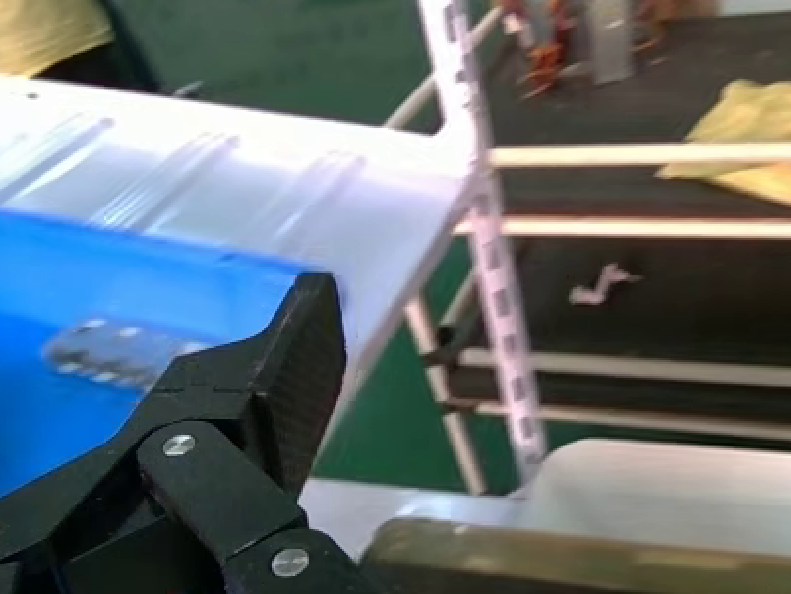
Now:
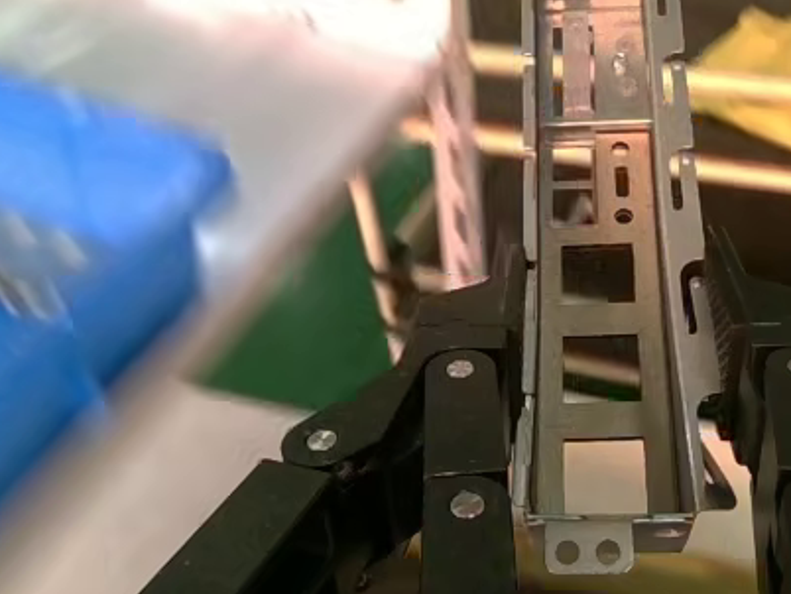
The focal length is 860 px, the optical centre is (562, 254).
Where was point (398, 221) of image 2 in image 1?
[445, 309]
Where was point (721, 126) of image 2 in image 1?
[715, 189]
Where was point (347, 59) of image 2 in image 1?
[398, 187]
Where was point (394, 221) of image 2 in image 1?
[441, 310]
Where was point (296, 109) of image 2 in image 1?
[366, 232]
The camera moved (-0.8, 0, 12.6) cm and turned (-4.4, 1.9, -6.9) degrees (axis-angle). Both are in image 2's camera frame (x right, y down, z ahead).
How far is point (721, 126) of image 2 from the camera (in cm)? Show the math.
Same point in image 1: (715, 189)
Lens distortion: small
Corrected for the turn = (715, 189) rotated by (4.4, -1.9, 6.9) degrees = (698, 140)
Parallax in x = 698 - 721 = -23 px
Pixels from centre = 698 - 562 = 136 px
Depth = (focal length · move right - pixels from centre · move ahead) / parallax = (860 · (-0.8) - 136 · 12.6) / (-23) = (-688 - 1713.6) / (-23) = -2401.6 / (-23) = 104.4 cm
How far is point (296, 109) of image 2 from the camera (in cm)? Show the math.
Same point in image 1: (366, 232)
Lens distortion: small
Corrected for the turn = (366, 232) rotated by (4.4, -1.9, 6.9) degrees = (343, 140)
Parallax in x = 343 - 296 = 47 px
Pixels from centre = 343 - 562 = -219 px
Depth = (focal length · move right - pixels from centre · move ahead) / parallax = (860 · (-0.8) - (-219) · 12.6) / 47 = (-688 - (-2759.4)) / 47 = 2071.4 / 47 = 44.1 cm
